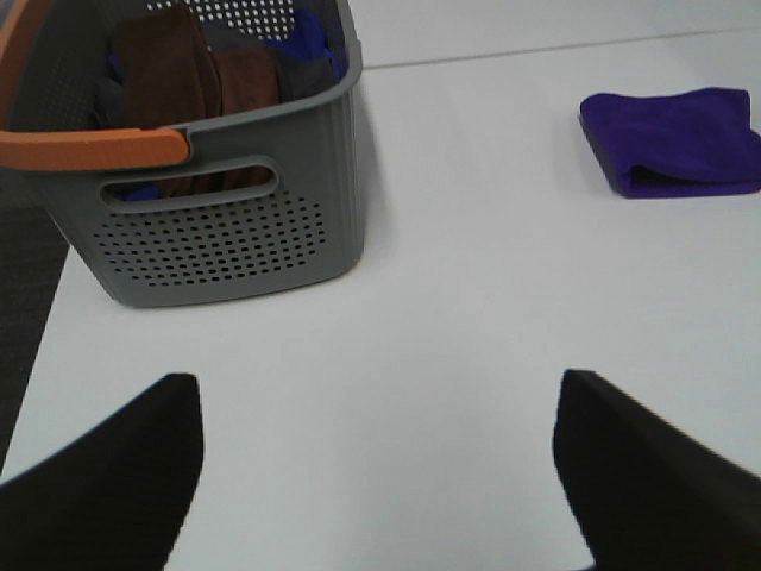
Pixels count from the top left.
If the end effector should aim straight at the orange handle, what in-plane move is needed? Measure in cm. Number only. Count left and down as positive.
(17.3, -0.7)
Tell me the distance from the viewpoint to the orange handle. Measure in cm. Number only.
36.3
